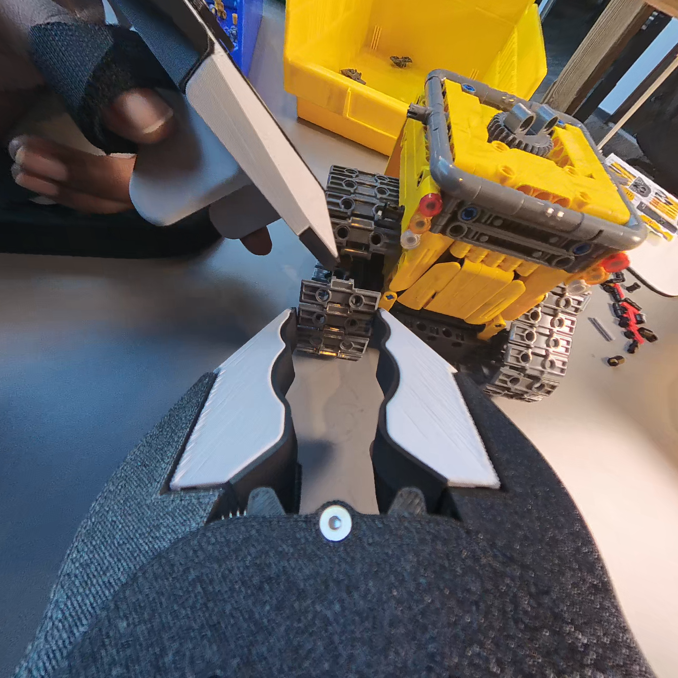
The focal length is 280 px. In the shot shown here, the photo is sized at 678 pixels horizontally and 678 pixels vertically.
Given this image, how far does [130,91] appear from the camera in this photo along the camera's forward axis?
3.42 inches

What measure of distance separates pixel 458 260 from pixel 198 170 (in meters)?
0.107

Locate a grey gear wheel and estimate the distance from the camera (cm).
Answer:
[521,132], 11.4 cm

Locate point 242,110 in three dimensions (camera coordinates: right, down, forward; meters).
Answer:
(-0.028, -0.067, 0.083)

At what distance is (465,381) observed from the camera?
0.089 m

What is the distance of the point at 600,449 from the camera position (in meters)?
0.193

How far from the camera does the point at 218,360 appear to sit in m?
0.166

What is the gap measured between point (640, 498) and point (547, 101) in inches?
106.15

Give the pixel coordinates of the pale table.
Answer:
[550,458]

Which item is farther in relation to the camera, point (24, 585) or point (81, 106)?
point (24, 585)

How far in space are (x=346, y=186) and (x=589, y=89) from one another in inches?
108.38

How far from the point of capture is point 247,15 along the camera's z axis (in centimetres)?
25.7

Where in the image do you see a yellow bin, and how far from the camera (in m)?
[403,73], 0.412 m

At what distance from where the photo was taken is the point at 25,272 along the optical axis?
16.6cm

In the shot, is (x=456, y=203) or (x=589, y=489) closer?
(x=456, y=203)

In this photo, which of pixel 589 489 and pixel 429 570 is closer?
pixel 429 570

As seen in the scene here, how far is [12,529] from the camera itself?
11.6 centimetres

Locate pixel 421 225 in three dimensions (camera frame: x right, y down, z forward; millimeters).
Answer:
(31, -43, 107)

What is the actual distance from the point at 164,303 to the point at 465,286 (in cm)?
17.2

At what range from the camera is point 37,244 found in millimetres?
166
